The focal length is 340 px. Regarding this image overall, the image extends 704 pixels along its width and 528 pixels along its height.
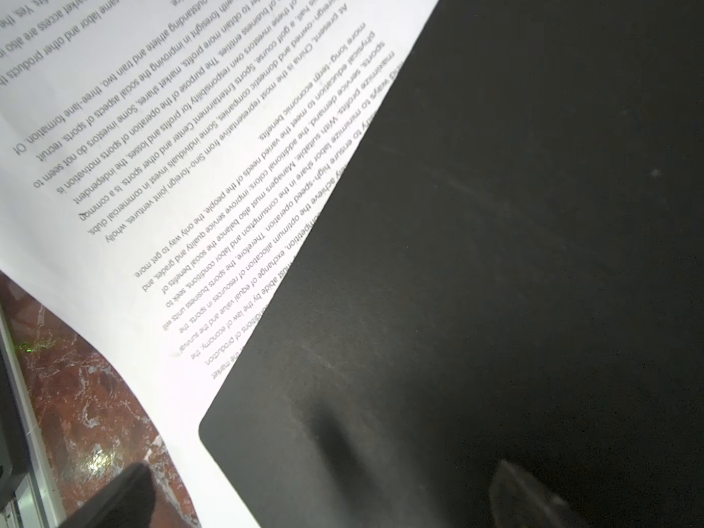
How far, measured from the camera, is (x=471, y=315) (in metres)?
0.109

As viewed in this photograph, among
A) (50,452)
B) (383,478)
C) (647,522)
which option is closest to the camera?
(647,522)

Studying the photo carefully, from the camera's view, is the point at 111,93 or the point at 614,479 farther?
the point at 111,93

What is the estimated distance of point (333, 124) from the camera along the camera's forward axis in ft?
0.456

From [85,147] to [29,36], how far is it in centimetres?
4.0

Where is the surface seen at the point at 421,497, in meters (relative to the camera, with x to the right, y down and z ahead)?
(0.021, 0.069, 0.107)

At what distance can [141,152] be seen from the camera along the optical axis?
5.37 inches

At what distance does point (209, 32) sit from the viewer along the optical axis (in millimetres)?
140

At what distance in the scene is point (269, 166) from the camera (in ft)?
0.472

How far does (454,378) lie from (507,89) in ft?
0.279

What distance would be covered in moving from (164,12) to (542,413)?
18.8 cm

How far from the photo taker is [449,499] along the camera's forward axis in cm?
10.4

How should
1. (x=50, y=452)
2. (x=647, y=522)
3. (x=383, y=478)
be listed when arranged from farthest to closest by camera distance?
1. (x=50, y=452)
2. (x=383, y=478)
3. (x=647, y=522)

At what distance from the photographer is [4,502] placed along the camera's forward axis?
206 mm

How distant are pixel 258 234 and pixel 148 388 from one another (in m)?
0.086

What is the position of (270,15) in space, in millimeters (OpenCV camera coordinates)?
(-35, -96, 144)

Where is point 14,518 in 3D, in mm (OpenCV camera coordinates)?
(-229, 161, 203)

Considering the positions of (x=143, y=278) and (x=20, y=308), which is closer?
(x=143, y=278)

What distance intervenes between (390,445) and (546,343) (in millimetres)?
56

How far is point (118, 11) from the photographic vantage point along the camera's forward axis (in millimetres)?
132

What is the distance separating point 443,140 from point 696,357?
8.4 centimetres

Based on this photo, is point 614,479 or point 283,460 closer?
point 614,479

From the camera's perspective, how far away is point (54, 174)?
0.129 metres
